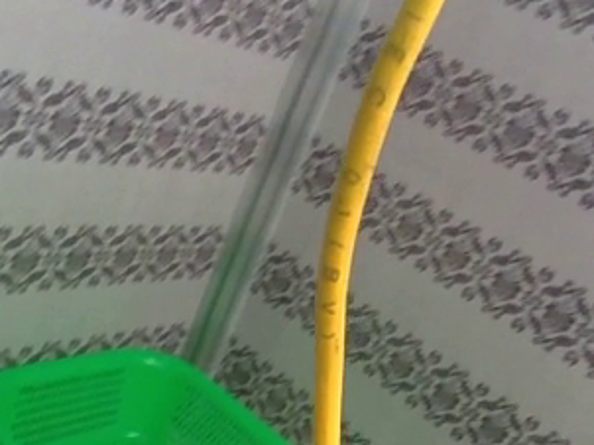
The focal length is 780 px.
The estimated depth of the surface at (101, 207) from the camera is 75cm.
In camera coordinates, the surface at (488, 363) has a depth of 76cm.
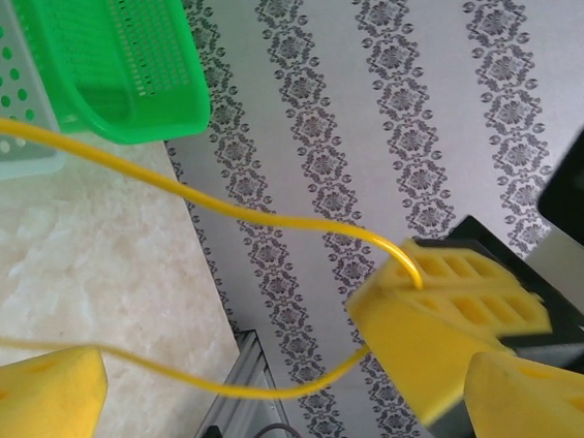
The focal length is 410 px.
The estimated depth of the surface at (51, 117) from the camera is 29cm.
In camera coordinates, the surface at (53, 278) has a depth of 35cm.
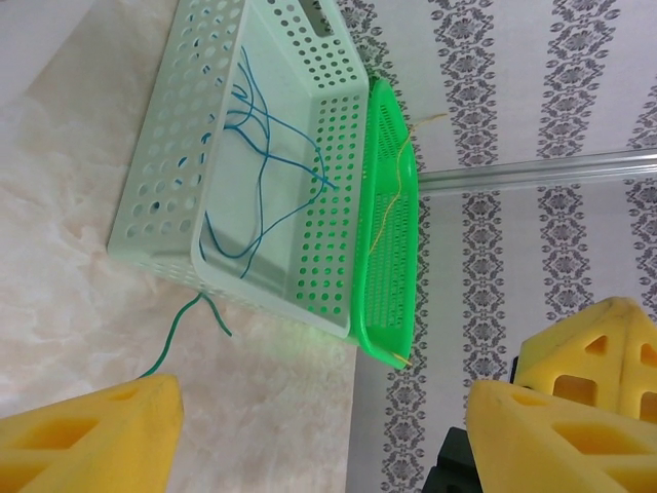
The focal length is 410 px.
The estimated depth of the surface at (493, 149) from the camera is 72cm.
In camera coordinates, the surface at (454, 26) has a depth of 50cm.
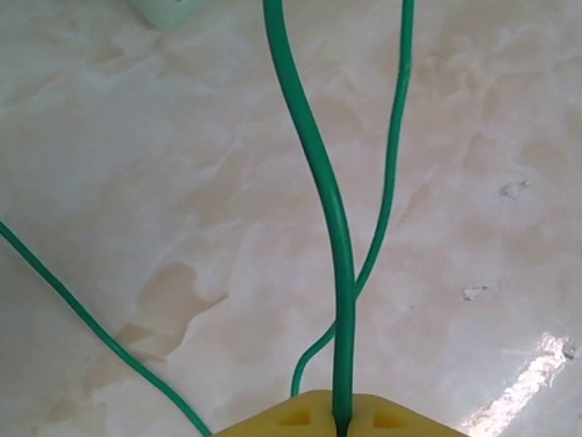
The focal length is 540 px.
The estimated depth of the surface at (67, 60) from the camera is 23cm.
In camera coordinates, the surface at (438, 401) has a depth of 22cm.
